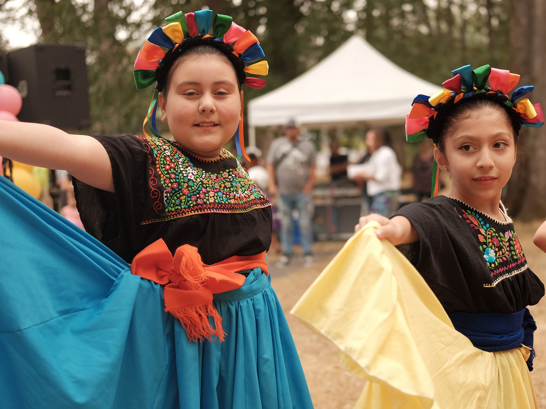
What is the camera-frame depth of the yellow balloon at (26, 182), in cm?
435.9
